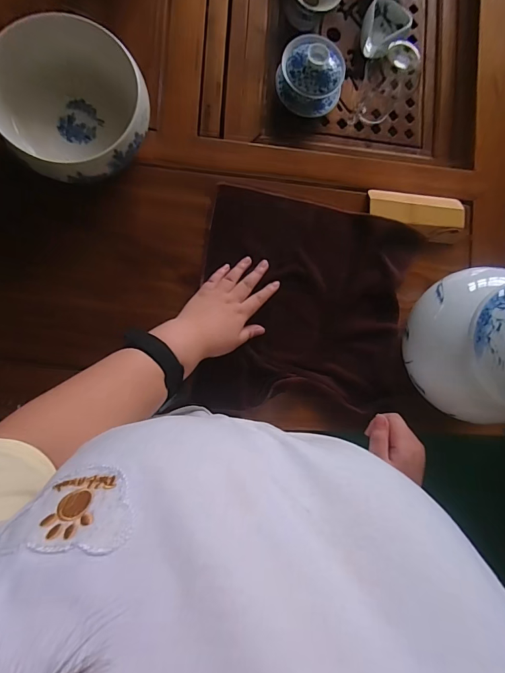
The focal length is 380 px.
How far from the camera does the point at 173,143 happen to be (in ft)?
1.751

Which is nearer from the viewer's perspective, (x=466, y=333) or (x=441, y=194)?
(x=466, y=333)

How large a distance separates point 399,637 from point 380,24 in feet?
2.675

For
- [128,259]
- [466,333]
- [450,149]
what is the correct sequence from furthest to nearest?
[450,149] > [128,259] > [466,333]

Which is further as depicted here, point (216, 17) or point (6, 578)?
point (216, 17)

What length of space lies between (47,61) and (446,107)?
2.016 ft

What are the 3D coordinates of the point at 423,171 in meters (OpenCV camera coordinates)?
(0.265, -0.257, 0.585)

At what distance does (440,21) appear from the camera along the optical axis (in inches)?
25.41

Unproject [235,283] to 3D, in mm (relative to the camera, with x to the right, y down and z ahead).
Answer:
(-24, -73, 516)

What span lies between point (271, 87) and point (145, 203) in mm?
294

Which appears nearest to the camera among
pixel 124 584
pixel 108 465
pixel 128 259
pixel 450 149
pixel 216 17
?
pixel 124 584

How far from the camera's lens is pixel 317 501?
0.648ft

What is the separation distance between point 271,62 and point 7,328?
564 mm

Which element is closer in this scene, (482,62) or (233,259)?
(233,259)

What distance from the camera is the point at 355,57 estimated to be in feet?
2.056

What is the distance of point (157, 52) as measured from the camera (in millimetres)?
540

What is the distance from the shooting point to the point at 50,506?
6.56 inches

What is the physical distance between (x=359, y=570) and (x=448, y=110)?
735mm

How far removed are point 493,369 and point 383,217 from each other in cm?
27.3

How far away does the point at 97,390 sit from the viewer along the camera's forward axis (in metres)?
0.348

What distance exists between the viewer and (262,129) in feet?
1.963

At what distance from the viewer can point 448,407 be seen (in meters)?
0.472

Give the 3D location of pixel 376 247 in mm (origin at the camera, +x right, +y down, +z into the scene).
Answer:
(185, -133, 562)
